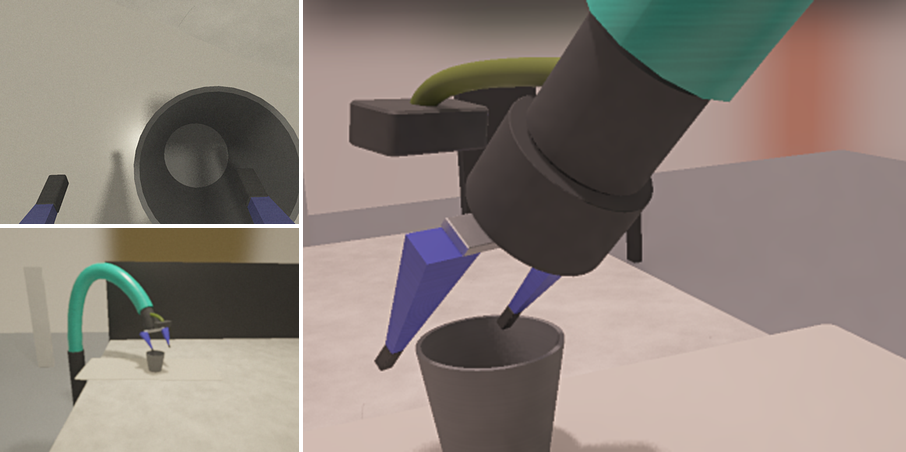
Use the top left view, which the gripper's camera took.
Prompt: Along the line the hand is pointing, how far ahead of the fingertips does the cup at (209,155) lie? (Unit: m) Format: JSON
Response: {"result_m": 0.063}

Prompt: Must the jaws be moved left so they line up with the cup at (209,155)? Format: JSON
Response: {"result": false}

